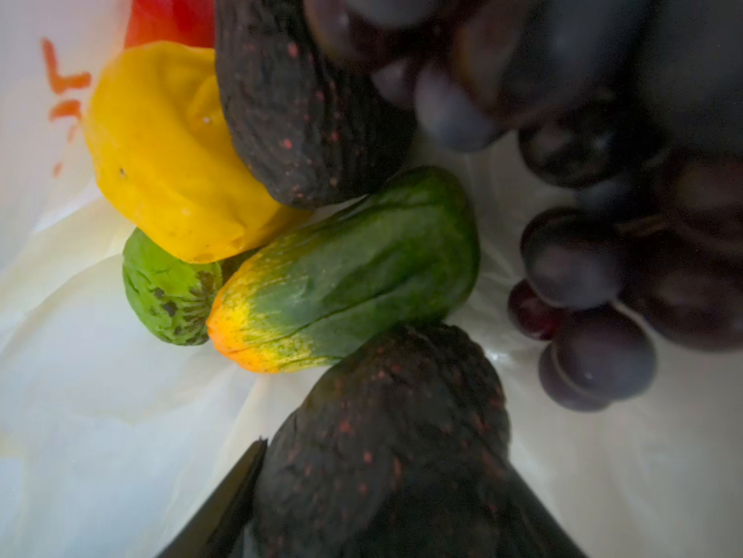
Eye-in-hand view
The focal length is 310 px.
Which lies at a smaller distance from the gripper's fingertips, the dark avocado at pixel (x=391, y=435) or the yellow fruit at pixel (x=163, y=159)?
the dark avocado
The yellow fruit at pixel (x=163, y=159) doesn't move. Which way, right or left, does the green-orange fruit at pixel (x=347, y=284) need to travel in the image to reach it?
left
The green-orange fruit at pixel (x=347, y=284) won't move. To reach it, does the yellow fruit at pixel (x=163, y=159) go up or down in the image?
down
